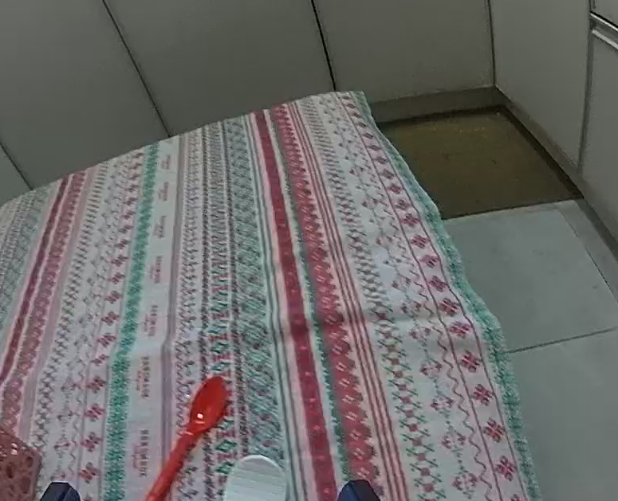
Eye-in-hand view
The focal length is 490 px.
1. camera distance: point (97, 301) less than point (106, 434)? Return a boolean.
False
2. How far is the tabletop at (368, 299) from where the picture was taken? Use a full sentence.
The tabletop at (368, 299) appears at a camera distance of 41 cm.
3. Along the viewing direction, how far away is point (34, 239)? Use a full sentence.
The range from the camera to point (34, 239) is 60 cm.
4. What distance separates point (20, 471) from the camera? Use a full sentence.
Point (20, 471) appears at a camera distance of 32 cm.
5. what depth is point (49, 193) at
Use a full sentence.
In this image, the depth of point (49, 193) is roughly 69 cm.
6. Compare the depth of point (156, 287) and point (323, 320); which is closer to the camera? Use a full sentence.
Between point (323, 320) and point (156, 287), the nearer to the camera turns out to be point (323, 320).
